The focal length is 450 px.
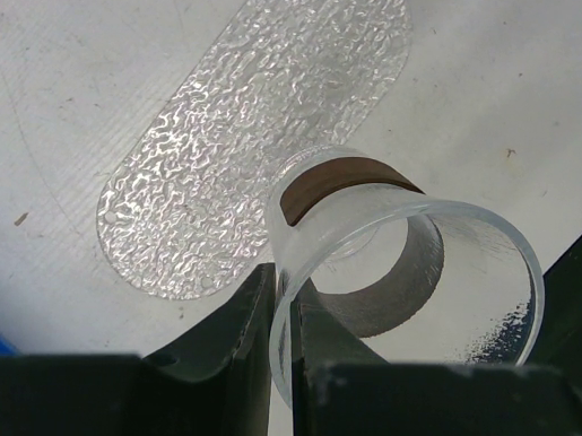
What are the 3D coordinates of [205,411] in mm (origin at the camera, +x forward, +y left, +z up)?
(47, 9, -21)

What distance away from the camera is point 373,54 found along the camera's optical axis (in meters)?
0.327

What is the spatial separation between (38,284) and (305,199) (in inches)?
9.81

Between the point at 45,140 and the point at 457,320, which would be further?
the point at 45,140

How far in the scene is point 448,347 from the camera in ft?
0.516

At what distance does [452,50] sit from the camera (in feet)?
1.102

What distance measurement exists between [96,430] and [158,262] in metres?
0.311

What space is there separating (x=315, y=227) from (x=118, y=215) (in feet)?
0.725

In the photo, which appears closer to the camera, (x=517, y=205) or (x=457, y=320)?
(x=457, y=320)

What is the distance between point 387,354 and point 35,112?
274mm

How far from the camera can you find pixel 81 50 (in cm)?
29.6

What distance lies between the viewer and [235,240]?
33.6cm

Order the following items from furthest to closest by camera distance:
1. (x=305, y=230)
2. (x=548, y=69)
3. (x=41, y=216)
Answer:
1. (x=548, y=69)
2. (x=41, y=216)
3. (x=305, y=230)

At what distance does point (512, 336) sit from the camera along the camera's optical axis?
0.141 metres

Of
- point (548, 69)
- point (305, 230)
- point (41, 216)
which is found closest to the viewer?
point (305, 230)

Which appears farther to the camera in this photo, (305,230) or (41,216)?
(41,216)

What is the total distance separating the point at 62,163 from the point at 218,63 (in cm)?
12.7

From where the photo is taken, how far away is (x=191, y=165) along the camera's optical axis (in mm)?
320

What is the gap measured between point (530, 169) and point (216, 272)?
0.270m

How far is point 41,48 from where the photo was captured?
0.292 meters

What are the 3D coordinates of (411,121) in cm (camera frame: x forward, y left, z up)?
(34.1, -9.3, 7.4)

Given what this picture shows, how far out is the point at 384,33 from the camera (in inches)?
12.80

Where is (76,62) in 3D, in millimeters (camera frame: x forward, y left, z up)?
(297, 142, 103)
